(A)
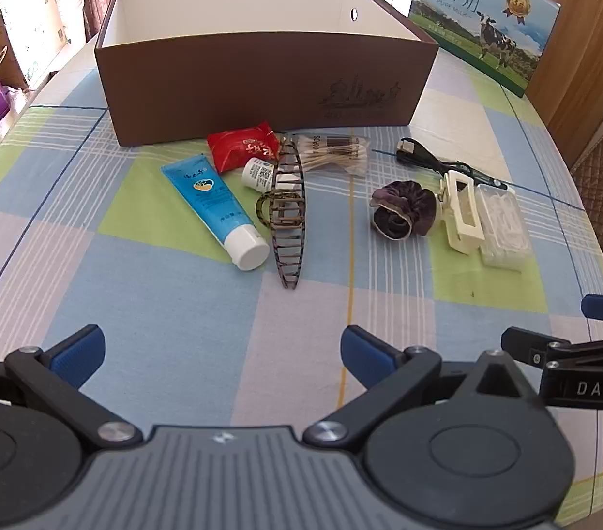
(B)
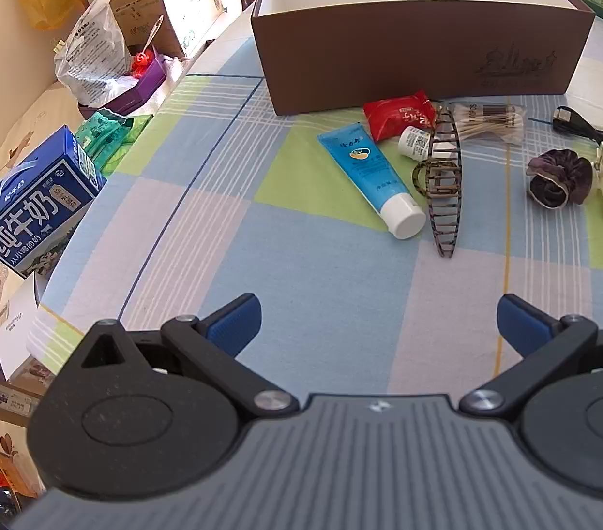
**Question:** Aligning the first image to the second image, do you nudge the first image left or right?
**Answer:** Right

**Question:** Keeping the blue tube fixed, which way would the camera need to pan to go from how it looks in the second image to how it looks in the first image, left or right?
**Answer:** Right

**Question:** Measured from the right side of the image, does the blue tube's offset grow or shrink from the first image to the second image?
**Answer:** Shrink

